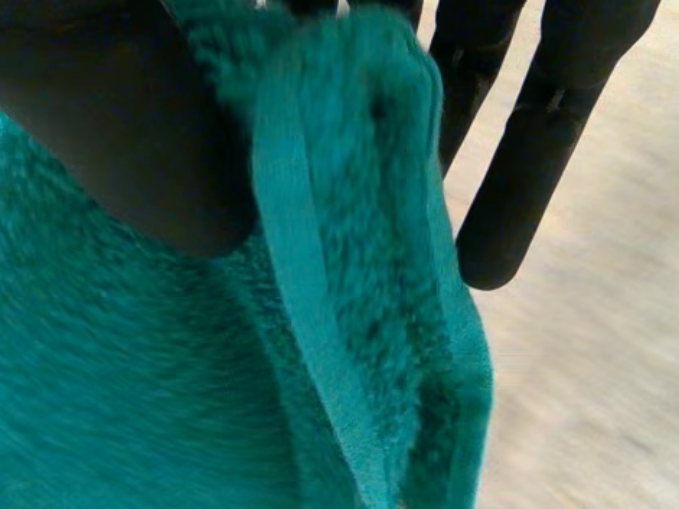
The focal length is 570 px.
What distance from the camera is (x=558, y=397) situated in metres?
0.564

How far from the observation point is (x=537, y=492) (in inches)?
22.40

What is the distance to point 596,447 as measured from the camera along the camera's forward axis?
54.6 centimetres

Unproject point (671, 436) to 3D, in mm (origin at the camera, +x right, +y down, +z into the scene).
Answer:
(297, 163, 518)

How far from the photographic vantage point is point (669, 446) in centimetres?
51.8

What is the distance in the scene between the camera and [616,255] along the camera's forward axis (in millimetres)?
547

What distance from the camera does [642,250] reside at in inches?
21.13

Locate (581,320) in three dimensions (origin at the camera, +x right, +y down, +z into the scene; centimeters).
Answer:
(23.4, 6.4, 55.9)

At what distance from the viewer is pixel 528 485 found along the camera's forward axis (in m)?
0.573

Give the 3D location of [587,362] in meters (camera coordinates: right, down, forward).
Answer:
(0.238, 0.104, 0.554)

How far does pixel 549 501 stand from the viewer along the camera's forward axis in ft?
1.844

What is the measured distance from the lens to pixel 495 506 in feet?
1.916
